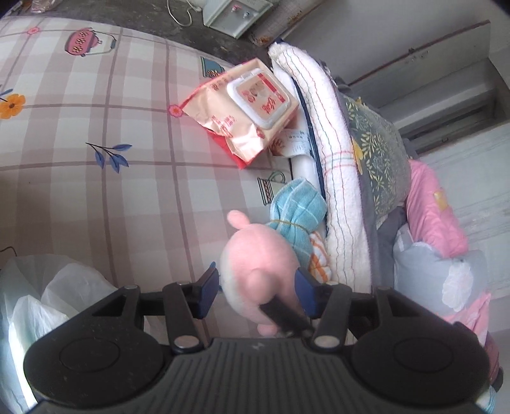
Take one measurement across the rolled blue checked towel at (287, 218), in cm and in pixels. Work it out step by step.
True size ~ 6.7 cm
Opposite edges: (270, 213), (317, 228)
Size in the image = sqrt((317 - 270)**2 + (228 - 213)**2) = 49 px
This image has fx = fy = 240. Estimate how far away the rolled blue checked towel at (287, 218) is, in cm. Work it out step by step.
Distance = focal length * true size / size in the image = 240 * 6.7 / 49 = 32.8 cm
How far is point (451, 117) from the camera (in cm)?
257.5
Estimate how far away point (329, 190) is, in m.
0.35
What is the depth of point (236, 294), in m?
0.17
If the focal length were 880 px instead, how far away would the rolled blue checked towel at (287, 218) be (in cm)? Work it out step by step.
Distance = focal length * true size / size in the image = 880 * 6.7 / 49 = 120.3 cm
